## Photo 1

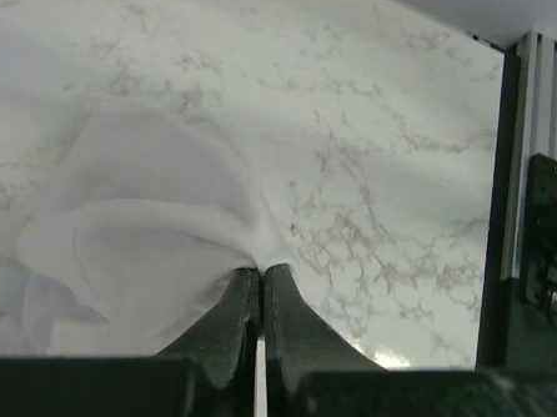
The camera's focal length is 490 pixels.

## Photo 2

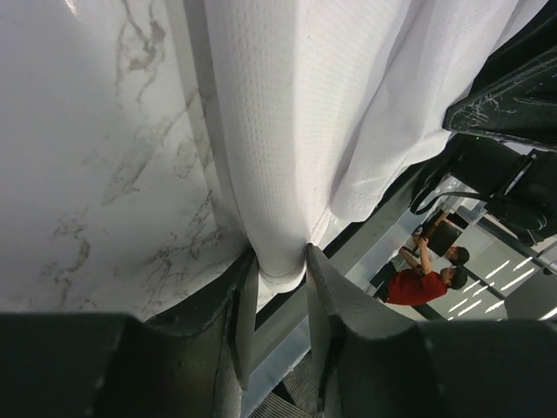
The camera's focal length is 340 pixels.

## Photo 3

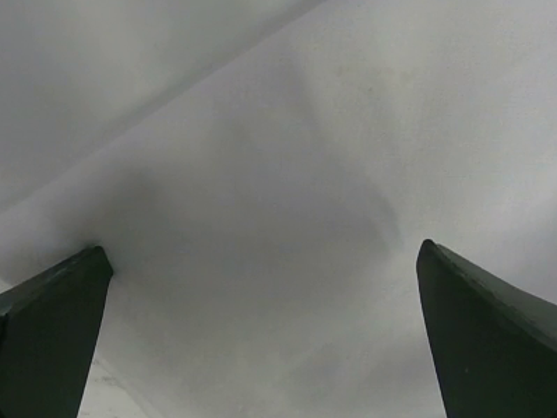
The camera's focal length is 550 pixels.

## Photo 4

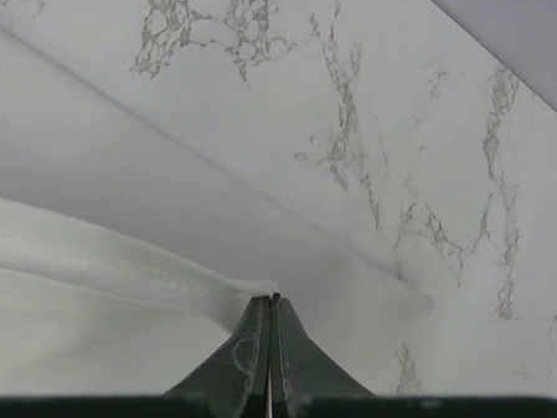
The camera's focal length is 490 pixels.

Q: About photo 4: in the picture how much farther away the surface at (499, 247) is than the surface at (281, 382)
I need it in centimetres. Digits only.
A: 20.1
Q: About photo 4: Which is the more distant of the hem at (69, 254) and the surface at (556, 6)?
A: surface at (556, 6)
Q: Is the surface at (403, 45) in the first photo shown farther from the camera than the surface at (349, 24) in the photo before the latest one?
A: yep
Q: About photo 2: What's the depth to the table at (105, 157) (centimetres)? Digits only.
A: 6.5
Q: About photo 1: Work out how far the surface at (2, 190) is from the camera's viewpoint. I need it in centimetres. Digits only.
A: 42.9
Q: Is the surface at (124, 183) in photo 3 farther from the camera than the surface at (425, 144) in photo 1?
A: nope
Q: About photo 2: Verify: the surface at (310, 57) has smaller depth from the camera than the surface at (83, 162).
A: nope
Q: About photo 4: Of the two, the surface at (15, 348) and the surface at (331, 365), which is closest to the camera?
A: surface at (331, 365)
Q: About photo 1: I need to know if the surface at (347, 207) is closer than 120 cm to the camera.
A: yep
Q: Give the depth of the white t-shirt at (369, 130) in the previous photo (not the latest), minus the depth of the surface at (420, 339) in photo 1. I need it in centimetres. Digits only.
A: -35.6
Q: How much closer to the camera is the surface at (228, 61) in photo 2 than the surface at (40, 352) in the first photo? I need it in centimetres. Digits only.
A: 32.2
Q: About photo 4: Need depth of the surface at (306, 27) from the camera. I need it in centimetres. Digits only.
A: 26.0
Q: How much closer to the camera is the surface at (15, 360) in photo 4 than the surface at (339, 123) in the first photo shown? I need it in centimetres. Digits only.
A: 36.7
